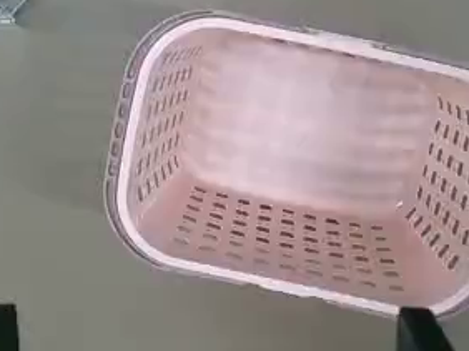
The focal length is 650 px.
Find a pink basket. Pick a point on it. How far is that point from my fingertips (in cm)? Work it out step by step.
Where the fingertips would meet: pixel (211, 316), depth ≈ 15.6 cm
Pink basket: pixel (306, 163), depth ≈ 64.7 cm
Ahead = object depth - fingertip depth = 64.7 - 15.6 = 49.1 cm
Right of the fingertips ≈ 6.9 cm
Down from the fingertips ≈ 0.6 cm
Straight-line distance = √(ahead² + right² + down²) = √(49.1² + 6.9² + 0.6²) = 49.6 cm
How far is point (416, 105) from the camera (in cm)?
62.7
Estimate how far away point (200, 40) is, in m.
0.56
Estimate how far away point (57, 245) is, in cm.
67.7
